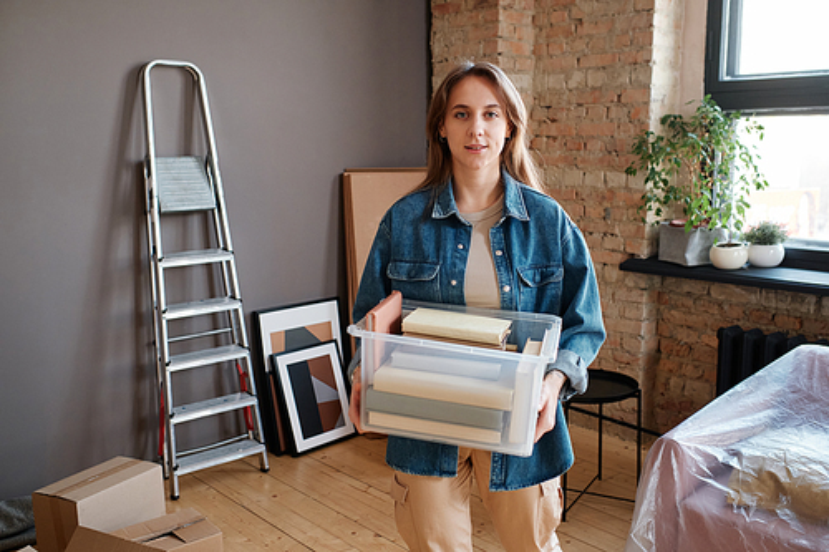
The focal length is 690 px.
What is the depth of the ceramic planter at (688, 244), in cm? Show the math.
Endpoints: (659, 233), (727, 240)
True size ≈ 29.7 cm
Size in the image = √((727 − 659)² + (240 − 233)²) = 68 px
Distance from the camera = focal length × true size ÷ size in the image = 690 × 29.7 ÷ 68 = 301.4 cm
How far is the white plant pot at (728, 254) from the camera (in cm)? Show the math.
Endpoints: (709, 256), (747, 256)
True size ≈ 16.0 cm
Size in the image = 747 − 709 = 38 px
Distance from the camera = focal length × true size ÷ size in the image = 690 × 16.0 ÷ 38 = 290.5 cm
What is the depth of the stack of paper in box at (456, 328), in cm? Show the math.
Endpoints: (403, 318), (508, 334)
True size ≈ 19.9 cm
Size in the image = √((508 − 403)² + (334 − 318)²) = 106 px
Distance from the camera = focal length × true size ÷ size in the image = 690 × 19.9 ÷ 106 = 129.5 cm
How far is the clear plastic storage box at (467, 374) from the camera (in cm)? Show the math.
Endpoints: (347, 329), (556, 361)
True size ≈ 37.8 cm
Size in the image = √((556 − 347)² + (361 − 329)²) = 211 px
Distance from the camera = focal length × true size ÷ size in the image = 690 × 37.8 ÷ 211 = 123.6 cm
